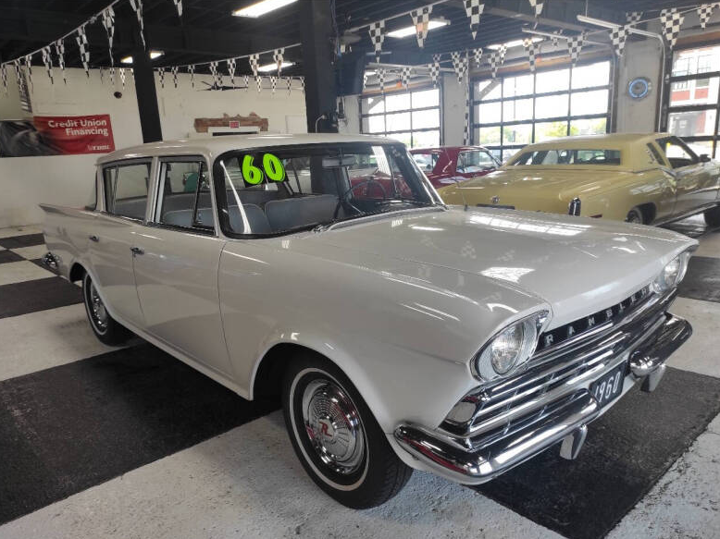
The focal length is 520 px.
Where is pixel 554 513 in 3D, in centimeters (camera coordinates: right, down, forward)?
(73, 92, 195)

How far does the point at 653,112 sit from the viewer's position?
12865mm

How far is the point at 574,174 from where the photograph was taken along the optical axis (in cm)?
576

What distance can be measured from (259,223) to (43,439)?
1570mm

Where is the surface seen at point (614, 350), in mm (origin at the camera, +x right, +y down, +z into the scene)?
(990, 317, 2025)

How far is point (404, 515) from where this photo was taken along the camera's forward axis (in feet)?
6.52

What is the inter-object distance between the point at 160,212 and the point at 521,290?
212 cm

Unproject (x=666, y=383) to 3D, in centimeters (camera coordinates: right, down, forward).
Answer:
(176, 65, 298)

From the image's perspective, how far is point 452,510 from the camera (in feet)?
6.60

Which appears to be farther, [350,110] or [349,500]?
[350,110]

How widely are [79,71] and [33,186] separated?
3081mm

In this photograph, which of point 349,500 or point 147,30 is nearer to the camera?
point 349,500

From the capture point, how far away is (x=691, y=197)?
6536 mm

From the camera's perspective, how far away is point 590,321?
6.26 ft

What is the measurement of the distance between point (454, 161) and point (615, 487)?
24.5ft

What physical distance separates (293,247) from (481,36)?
41.9 ft

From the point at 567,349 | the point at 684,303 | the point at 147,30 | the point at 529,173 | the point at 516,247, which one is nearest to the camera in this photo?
the point at 567,349

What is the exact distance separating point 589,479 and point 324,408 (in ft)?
3.74

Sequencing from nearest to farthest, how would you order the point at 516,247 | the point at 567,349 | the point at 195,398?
the point at 567,349 → the point at 516,247 → the point at 195,398

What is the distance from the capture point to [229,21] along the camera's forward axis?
1099 cm

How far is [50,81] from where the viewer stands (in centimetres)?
1235

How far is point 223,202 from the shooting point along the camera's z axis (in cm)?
246

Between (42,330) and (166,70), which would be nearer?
(42,330)
